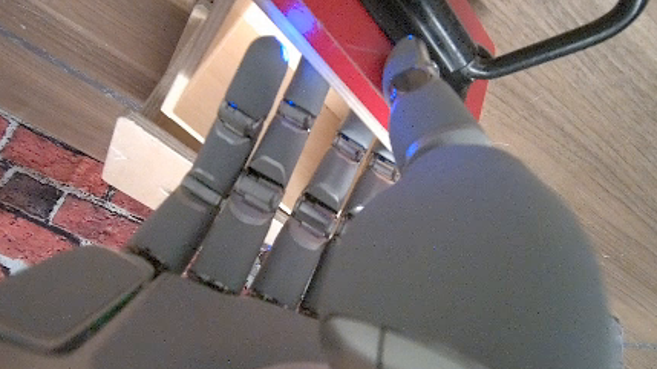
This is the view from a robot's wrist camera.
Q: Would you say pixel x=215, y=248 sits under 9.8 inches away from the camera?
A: Yes.
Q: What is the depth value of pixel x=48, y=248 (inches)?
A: About 21.1 inches.
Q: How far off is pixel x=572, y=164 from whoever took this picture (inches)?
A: I'd estimate 10.8 inches.
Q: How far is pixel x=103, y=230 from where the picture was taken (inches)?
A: Pixel x=103, y=230 sits about 22.8 inches away.
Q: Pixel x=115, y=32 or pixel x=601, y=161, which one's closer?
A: Pixel x=601, y=161 is in front.
